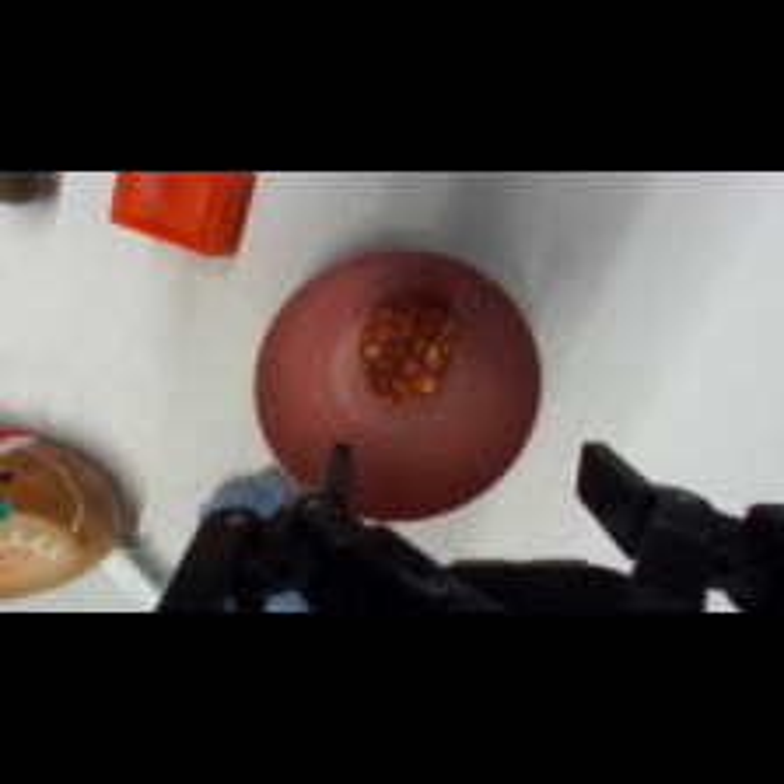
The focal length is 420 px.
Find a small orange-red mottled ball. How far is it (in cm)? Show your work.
Position in the image: (407, 348)
Opposite edges: (406, 302), (406, 404)
Size in the image = 404 − 302 = 102 px
Actual size ≈ 6.9 cm
Distance from the camera = focal length × actual size ÷ size in the image = 420 × 6.9 ÷ 102 = 28.4 cm
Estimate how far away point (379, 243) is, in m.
0.288
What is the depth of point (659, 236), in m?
0.296
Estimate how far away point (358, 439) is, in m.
0.317
